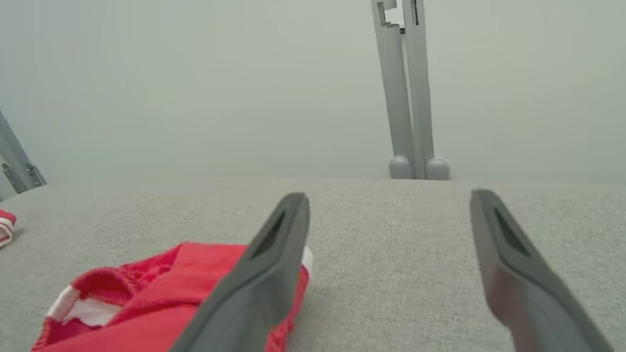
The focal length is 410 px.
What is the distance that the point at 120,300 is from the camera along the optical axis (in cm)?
27.2

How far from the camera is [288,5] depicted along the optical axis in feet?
2.19

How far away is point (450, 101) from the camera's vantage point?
625 mm

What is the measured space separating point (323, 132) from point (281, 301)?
68.3cm

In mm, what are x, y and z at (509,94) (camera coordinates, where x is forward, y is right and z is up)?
(579, 297, 123)

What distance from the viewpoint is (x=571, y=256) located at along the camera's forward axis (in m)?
0.26

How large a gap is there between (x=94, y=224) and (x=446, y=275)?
366mm

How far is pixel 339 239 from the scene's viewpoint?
0.34m

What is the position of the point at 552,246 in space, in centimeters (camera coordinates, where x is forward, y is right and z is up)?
(27.6, 17.5, -5.2)

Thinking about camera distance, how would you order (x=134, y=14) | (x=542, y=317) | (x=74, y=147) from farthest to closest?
(x=74, y=147) → (x=134, y=14) → (x=542, y=317)

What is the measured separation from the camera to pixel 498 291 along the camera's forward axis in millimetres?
82

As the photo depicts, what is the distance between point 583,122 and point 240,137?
61.5 cm

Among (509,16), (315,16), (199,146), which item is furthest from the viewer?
(199,146)

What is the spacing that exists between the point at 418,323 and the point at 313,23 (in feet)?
1.77

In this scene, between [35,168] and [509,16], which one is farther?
[35,168]

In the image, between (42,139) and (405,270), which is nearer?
(405,270)

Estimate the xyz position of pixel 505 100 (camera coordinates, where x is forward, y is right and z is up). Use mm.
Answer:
(587, 294, 115)

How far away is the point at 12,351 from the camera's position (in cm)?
31.7

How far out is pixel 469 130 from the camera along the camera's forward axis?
2.087 ft

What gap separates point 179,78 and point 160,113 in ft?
0.35

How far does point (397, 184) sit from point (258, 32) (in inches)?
16.90

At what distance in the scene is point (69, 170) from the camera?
1.12 meters
